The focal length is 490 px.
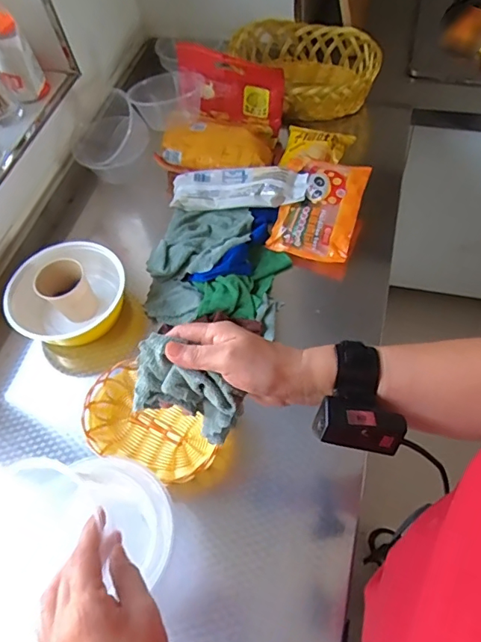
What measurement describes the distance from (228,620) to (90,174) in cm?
76.7

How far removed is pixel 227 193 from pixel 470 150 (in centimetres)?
56.1

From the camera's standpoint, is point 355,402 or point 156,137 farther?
point 156,137

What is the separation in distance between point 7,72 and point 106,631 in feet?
2.757

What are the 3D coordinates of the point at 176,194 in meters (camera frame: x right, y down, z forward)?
(-0.109, -0.220, 0.860)

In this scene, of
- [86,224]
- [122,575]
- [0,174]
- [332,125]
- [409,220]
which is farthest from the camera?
[409,220]

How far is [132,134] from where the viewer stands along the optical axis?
0.940 m

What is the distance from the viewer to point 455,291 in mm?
1476

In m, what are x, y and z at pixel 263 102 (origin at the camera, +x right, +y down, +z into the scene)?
(0.044, -0.414, 0.924)

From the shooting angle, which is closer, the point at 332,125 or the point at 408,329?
the point at 332,125

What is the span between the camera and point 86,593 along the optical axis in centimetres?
34.2

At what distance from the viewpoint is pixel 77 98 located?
0.941 metres

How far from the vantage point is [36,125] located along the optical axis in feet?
2.988

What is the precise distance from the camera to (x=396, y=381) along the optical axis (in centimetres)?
39.8

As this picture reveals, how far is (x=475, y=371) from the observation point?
1.252ft

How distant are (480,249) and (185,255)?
897 mm

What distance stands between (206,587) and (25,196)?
691 mm

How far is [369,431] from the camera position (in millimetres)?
378

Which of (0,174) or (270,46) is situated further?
(270,46)

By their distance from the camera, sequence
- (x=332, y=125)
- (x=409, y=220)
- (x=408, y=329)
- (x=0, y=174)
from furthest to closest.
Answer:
(x=408, y=329)
(x=409, y=220)
(x=332, y=125)
(x=0, y=174)

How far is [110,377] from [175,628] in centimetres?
33.2

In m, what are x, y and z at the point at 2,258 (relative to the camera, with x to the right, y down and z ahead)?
(-0.379, -0.102, 0.812)

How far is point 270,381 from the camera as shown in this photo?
0.404 m
